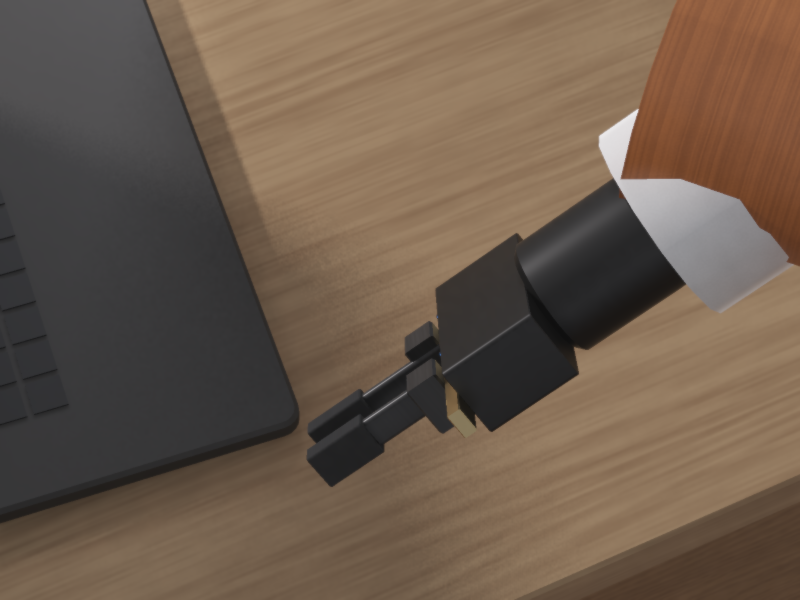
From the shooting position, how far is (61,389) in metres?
1.02

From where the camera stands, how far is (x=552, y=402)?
103.4cm

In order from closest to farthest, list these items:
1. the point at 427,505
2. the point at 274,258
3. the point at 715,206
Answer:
the point at 715,206, the point at 427,505, the point at 274,258

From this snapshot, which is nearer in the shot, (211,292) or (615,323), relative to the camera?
(615,323)

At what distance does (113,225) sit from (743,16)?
1.185 ft

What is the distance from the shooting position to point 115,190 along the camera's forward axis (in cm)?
107.7

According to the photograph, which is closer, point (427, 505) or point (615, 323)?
point (615, 323)

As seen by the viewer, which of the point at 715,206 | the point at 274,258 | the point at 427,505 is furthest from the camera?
the point at 274,258

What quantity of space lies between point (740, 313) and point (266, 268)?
22.3 centimetres

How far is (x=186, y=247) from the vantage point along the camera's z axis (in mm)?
1061

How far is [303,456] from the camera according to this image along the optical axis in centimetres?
101.9

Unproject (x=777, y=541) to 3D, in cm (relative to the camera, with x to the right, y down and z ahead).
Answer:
(28.5, 18.2, 171.5)

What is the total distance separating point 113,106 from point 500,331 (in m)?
0.32

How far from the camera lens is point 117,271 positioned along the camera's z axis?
105.4 cm

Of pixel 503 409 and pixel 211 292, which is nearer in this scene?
pixel 503 409

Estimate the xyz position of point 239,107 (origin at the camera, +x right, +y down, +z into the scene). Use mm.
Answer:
(-79, -95, 1118)

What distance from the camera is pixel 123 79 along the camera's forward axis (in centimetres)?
111.1

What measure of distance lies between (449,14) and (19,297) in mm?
267

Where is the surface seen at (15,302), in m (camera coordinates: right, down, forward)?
(-0.177, 0.001, 1.043)

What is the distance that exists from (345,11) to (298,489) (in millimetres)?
269

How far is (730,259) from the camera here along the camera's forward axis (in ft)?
2.77

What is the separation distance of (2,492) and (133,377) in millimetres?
79

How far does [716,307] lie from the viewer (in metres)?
0.87
